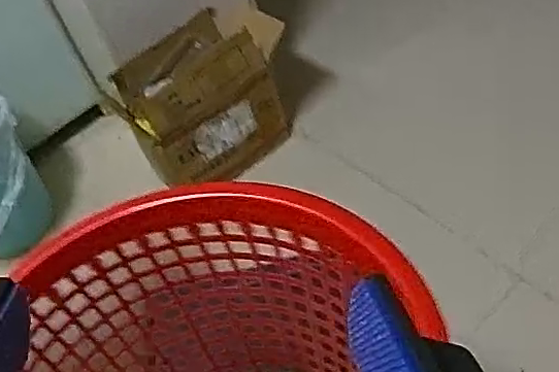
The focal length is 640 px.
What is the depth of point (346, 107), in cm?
129.4
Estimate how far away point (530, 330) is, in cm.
80.2
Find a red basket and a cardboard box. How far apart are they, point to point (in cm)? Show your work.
Red basket: at (174, 296), depth ~ 30.7 cm
Cardboard box: at (203, 105), depth ~ 114.6 cm
Offset in the image plane ~ 13.6 cm
Depth offset = 114.6 - 30.7 = 83.9 cm
Total distance = sqrt(offset in the image plane**2 + depth offset**2) = sqrt(13.6**2 + 83.9**2) = 85.0 cm
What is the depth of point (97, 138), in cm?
149.8
